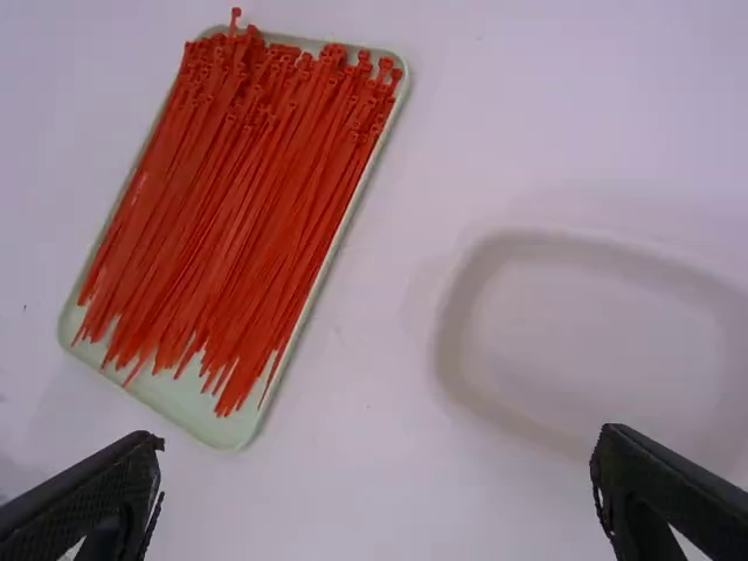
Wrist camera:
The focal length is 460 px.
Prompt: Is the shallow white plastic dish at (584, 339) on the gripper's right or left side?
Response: Right

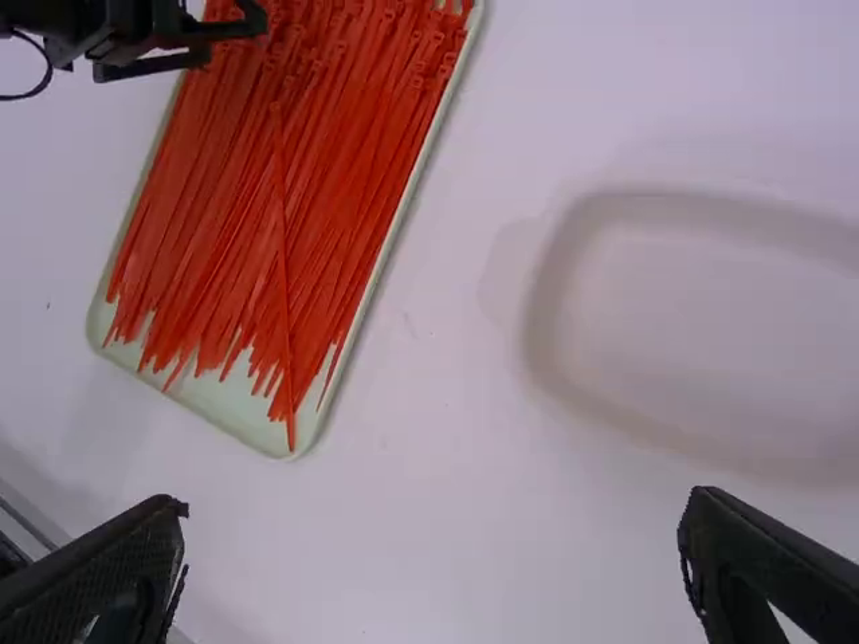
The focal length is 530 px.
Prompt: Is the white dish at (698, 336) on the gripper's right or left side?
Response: Right

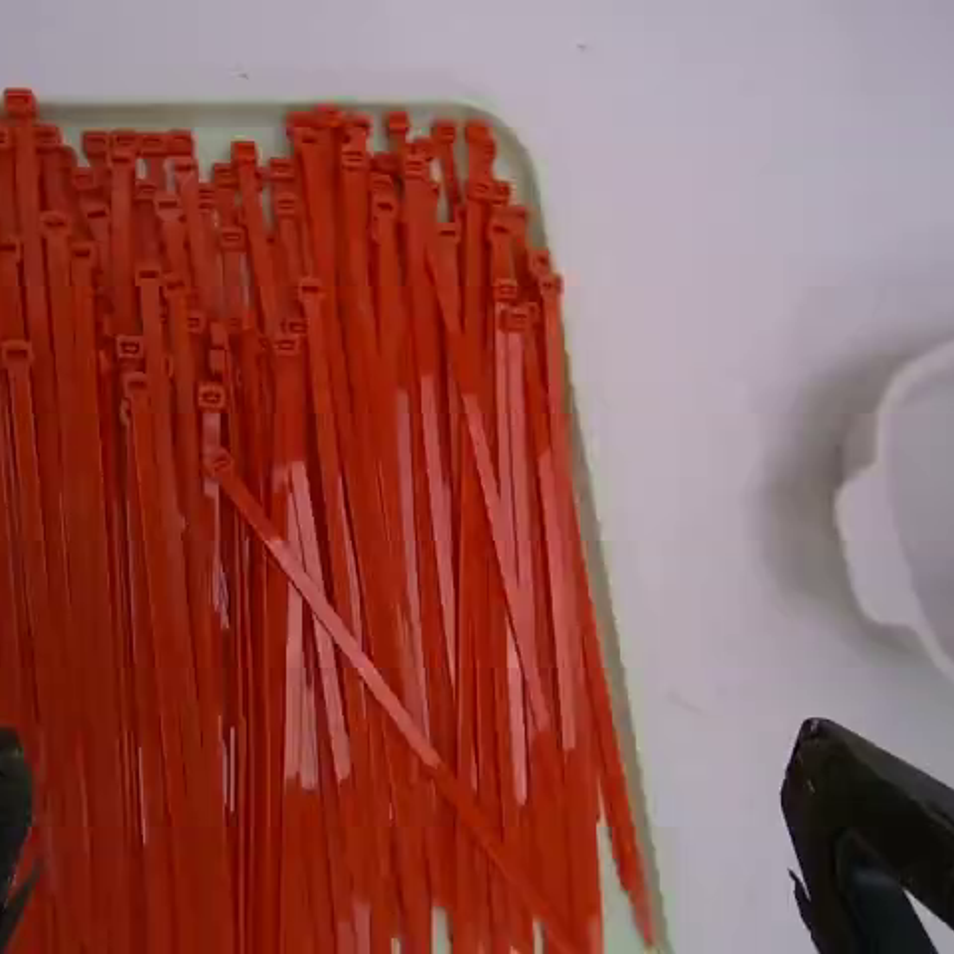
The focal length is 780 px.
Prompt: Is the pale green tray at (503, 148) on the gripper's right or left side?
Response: Right

